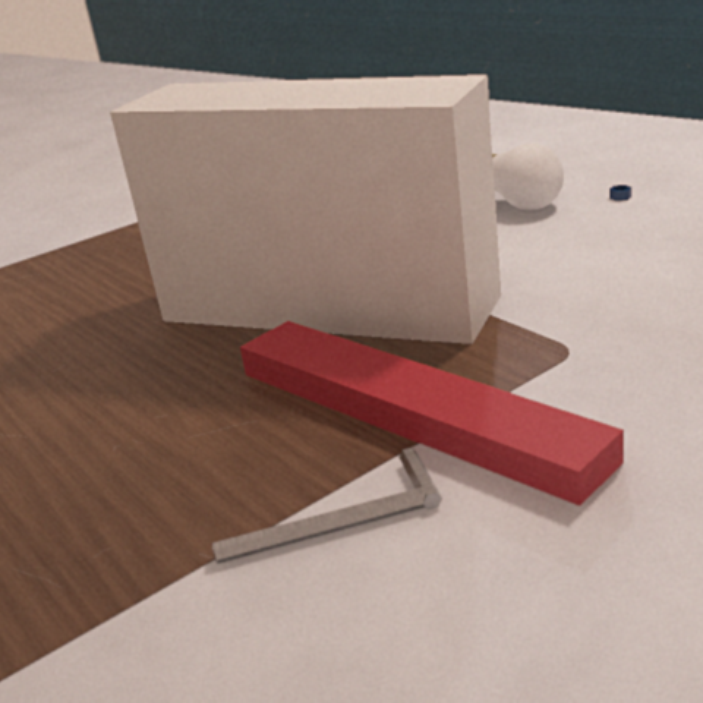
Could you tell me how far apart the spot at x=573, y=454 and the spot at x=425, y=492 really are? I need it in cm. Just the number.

4.2

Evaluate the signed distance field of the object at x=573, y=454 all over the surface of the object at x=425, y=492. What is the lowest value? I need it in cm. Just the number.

0.7

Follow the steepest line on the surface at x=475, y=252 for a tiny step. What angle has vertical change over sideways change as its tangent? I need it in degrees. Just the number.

90

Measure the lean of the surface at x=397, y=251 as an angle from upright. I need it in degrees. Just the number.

0

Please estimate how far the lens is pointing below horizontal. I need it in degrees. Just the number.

28

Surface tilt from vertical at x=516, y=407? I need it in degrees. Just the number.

90

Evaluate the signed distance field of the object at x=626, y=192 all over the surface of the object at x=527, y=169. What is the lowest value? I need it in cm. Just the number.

2.4

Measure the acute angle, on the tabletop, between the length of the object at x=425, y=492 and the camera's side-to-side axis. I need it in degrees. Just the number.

14

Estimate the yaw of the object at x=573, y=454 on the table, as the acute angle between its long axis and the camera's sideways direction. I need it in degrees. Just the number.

44

